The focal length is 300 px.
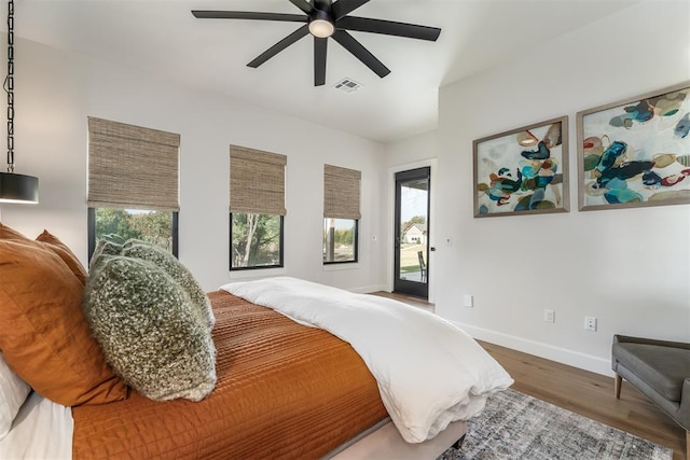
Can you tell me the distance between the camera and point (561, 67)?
2.62 metres

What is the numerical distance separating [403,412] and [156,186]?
10.5 ft

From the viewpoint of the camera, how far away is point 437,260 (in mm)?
3535

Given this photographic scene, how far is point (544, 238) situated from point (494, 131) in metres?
1.15

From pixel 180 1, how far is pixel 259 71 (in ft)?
3.18

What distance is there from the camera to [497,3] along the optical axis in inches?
85.4

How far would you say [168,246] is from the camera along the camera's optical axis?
331cm

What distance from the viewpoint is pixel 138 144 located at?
306cm

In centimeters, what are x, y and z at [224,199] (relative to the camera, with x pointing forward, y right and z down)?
(364, -144, -36)

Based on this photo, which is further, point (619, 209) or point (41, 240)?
point (619, 209)

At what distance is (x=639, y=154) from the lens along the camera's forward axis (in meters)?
2.20

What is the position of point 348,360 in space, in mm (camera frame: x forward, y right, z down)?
(1157, 14, 497)

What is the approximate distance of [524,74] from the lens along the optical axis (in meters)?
2.83

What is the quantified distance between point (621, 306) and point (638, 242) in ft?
1.60

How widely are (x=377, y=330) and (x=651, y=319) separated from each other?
2.22 m

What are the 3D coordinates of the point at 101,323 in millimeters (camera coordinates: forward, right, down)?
(787, -630, 243)

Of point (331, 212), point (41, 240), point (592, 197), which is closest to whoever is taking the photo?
point (41, 240)

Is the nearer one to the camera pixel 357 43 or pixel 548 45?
pixel 357 43

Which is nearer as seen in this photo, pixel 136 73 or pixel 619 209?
pixel 619 209

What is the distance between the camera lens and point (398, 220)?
533cm

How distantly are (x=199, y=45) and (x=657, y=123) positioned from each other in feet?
11.8

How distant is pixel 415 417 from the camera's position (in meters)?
1.06

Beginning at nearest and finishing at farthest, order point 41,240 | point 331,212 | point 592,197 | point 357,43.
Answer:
point 41,240 < point 357,43 < point 592,197 < point 331,212
